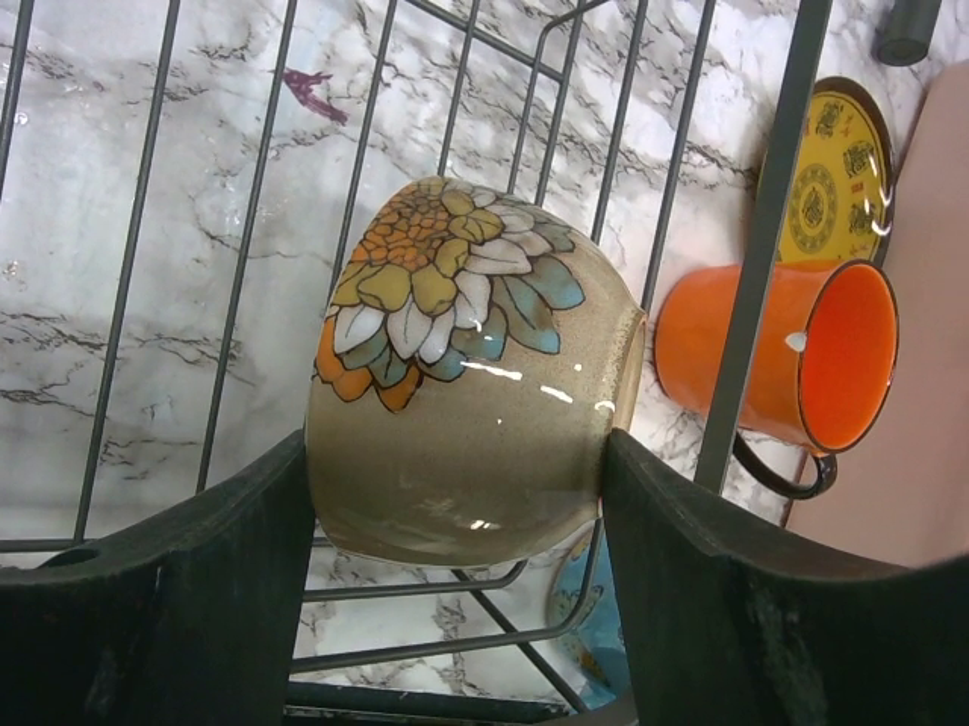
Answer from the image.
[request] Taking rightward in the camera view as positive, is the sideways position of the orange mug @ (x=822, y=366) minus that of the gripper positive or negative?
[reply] positive
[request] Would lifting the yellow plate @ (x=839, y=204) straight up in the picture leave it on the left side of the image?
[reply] no
